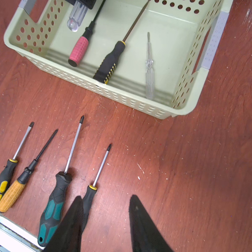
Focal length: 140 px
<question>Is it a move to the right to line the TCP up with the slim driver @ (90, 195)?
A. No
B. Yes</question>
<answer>A</answer>
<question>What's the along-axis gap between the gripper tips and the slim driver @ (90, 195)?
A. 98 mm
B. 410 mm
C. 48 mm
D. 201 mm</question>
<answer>A</answer>
